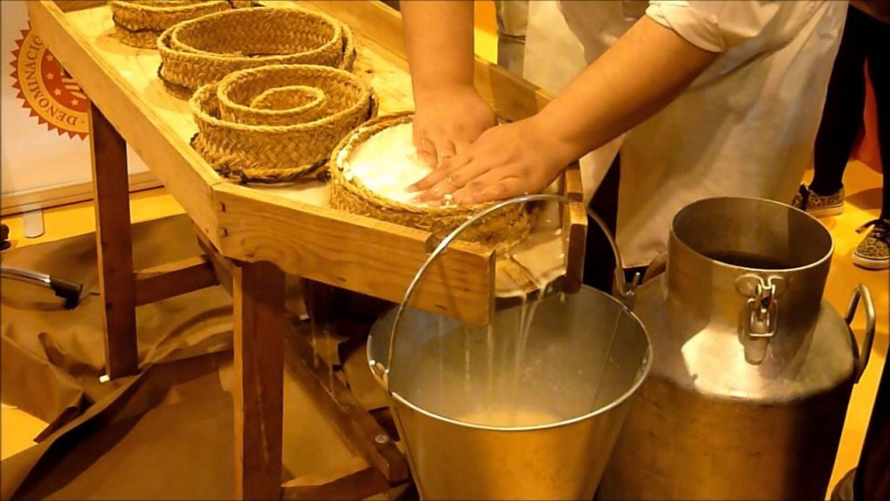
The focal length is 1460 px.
1. Where along the depth axis is the round woven basket seen at column 420, row 215, counting from the camera, in m?
1.54 m
2. The metal latch clasp seen at column 761, row 310 is it farther from camera than the wooden table leg seen at column 113, row 247?
no
3. Report the depth value at the metal milk can. (in m)
1.65 m
4. What's the additional depth of the spot at pixel column 107, row 83 compared with the spot at pixel column 359, row 279, in m?
0.35 m
5. The spot at pixel column 154, row 87: more than 1.2 m from the lens or not?
yes
6. In this image, is the bucket handle seen at column 620, row 277 over 2.1 m away from the camera?
no
